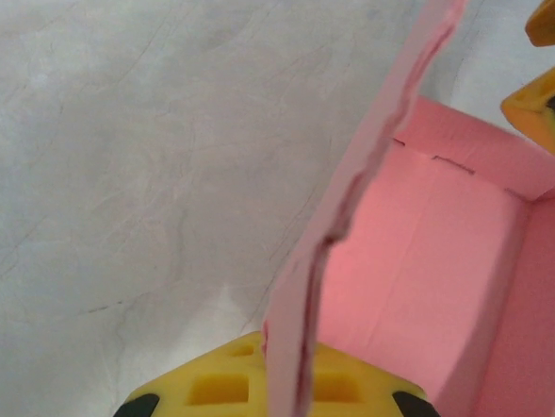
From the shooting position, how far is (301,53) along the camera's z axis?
0.859 feet

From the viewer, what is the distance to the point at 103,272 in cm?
19.5

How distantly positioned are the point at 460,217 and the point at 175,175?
6.65 inches

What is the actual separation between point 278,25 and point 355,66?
63 mm

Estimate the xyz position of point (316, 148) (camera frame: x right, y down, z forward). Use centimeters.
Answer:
(2.4, -3.8, 23.6)

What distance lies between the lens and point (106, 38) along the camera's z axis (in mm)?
249

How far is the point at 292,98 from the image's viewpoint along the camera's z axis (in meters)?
0.25

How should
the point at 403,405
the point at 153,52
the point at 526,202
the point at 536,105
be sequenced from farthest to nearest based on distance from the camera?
the point at 153,52 > the point at 526,202 > the point at 536,105 > the point at 403,405

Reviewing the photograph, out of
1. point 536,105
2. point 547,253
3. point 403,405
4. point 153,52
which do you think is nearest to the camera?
point 403,405

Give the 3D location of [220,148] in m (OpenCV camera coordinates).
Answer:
(-0.035, -0.037, 0.229)

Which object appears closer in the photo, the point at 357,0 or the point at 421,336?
the point at 421,336

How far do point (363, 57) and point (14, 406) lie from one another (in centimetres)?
29.1

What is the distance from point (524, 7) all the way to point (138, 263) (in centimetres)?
35.2

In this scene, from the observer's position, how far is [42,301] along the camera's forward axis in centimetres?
18.6

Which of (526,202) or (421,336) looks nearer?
(421,336)

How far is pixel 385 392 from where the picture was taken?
63 mm

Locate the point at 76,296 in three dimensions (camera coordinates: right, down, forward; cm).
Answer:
(-10.5, 4.6, 18.9)

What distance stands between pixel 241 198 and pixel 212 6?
0.15 meters

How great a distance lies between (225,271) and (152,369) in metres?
0.06

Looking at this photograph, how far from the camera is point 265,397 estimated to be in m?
0.06

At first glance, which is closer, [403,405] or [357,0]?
[403,405]

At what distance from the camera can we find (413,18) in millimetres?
286

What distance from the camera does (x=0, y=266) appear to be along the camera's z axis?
7.49 inches
